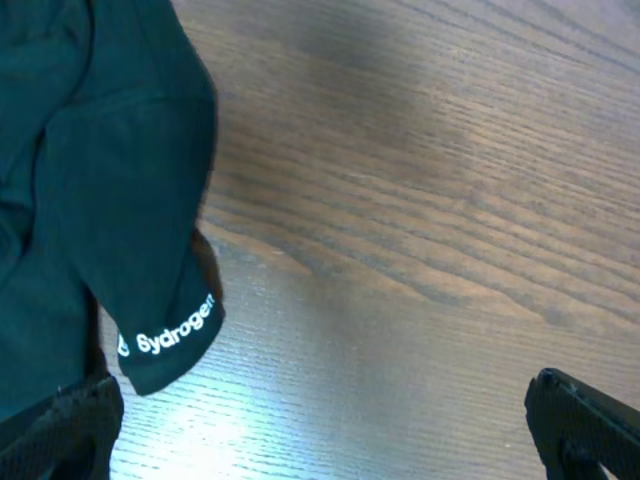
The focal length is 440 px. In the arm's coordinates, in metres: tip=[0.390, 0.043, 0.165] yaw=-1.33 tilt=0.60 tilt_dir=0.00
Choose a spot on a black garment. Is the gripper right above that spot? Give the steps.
Black garment: at (58, 104)
Spot straight below the gripper: (280, 329)
Gap right in the picture ≈ -0.130 m
Gap up in the picture ≈ 0.127 m
Picture right, in the arm's axes = (cos(yaw), sin(yaw)) = (cos(-1.33), sin(-1.33)) = (0.238, -0.971)
Picture up, in the arm's axes = (-sin(yaw), cos(yaw)) = (0.971, 0.238)
Move = gap right · picture right + gap up · picture up = -0.130 · (0.238, -0.971) + 0.127 · (0.971, 0.238) = (0.092, 0.156) m
New position = tip + move = (0.390, 0.043) + (0.092, 0.156) = (0.482, 0.199) m
Length of the move = √(0.092² + 0.156²) = 0.181 m
Lined up (within 0.02 m)? 0.181 ≥ 0.02, so no
